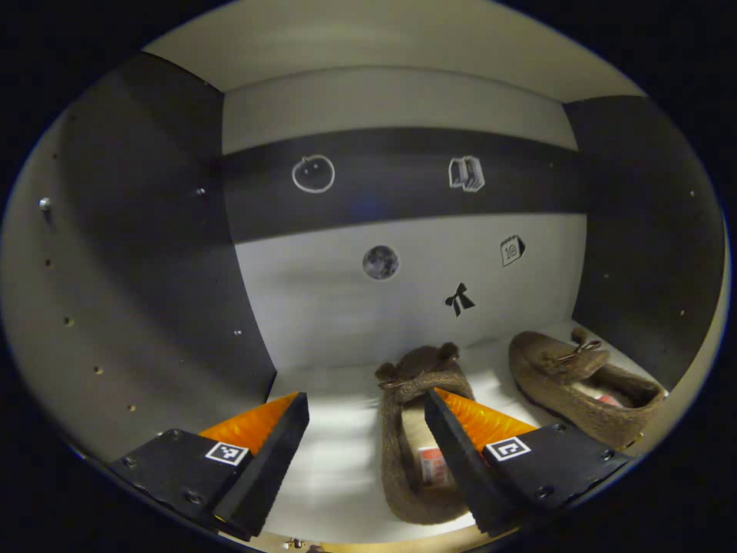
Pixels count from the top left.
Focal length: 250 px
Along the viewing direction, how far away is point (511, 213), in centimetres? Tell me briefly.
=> 25.2 centimeters from the camera.
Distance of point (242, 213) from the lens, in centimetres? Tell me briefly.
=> 23.3 centimeters or so.
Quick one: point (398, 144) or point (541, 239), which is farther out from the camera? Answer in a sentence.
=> The farther one is point (541, 239).
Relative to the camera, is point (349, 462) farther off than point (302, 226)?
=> No
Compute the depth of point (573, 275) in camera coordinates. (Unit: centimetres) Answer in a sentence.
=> Point (573, 275) sits about 28.9 centimeters away.
